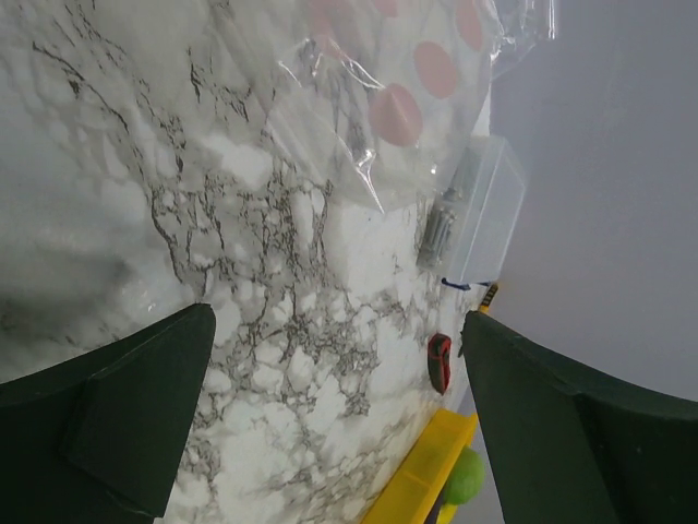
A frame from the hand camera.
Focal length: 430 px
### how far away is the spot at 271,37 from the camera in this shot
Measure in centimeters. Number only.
16.9

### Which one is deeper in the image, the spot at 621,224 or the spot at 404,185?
spot at 621,224

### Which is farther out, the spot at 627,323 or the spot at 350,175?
spot at 627,323

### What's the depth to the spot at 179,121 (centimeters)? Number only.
14.6

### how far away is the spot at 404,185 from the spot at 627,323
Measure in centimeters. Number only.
56.3

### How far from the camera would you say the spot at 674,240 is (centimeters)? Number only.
49.3

